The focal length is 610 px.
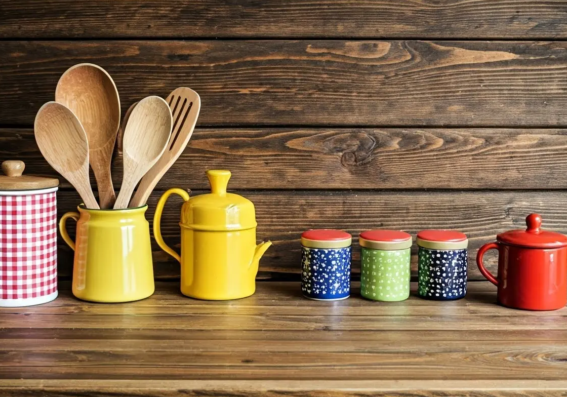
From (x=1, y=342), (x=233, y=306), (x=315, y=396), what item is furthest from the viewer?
(x=233, y=306)

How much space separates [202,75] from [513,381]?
2.33 feet

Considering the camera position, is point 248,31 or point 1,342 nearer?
point 1,342

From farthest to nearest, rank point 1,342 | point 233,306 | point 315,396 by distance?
point 233,306, point 1,342, point 315,396

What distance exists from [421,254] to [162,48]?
0.58m

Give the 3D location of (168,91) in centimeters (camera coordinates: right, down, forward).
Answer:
(-21, -19, 110)

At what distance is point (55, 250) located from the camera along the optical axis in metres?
1.00

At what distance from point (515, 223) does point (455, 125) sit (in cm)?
21

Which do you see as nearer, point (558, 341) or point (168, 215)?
point (558, 341)

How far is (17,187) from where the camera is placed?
0.92 m

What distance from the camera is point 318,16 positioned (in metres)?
1.09

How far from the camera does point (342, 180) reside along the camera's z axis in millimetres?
1126

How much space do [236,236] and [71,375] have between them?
36cm

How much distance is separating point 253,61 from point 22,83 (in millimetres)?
411

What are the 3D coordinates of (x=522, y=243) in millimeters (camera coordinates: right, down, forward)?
(368, 69, 953)

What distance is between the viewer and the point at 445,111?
1115 millimetres

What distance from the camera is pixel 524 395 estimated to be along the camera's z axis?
0.68 metres

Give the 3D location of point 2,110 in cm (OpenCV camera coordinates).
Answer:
(-50, -16, 108)

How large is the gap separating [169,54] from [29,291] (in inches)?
18.3

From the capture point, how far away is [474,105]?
1.12m

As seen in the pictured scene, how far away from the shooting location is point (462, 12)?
3.61 ft

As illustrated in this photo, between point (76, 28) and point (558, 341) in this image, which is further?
point (76, 28)

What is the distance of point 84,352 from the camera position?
2.50ft
